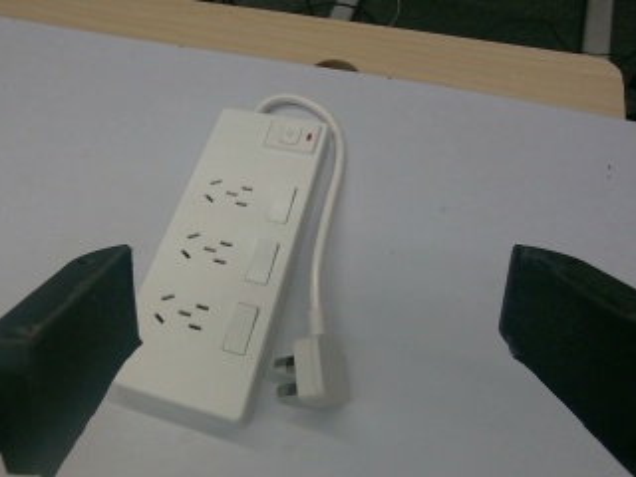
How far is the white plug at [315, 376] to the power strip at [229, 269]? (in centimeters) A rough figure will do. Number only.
9
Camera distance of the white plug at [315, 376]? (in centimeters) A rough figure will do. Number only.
23
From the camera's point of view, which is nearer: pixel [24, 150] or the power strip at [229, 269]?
power strip at [229, 269]
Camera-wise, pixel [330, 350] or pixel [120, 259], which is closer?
pixel [120, 259]
